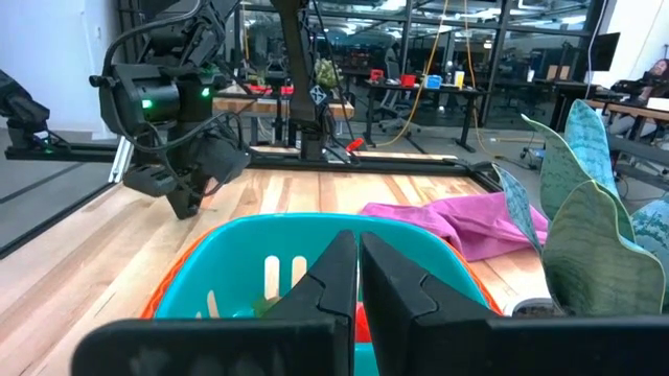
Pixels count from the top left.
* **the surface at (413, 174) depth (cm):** 78.5
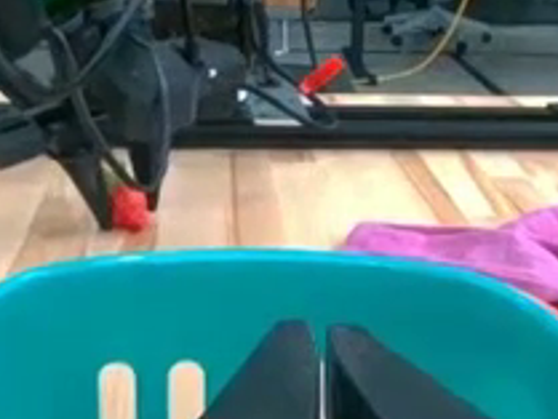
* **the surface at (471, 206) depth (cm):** 65.2
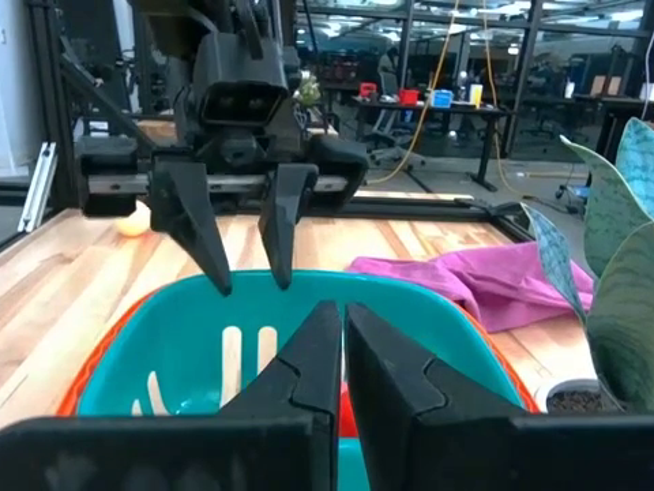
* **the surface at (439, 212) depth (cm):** 80.4
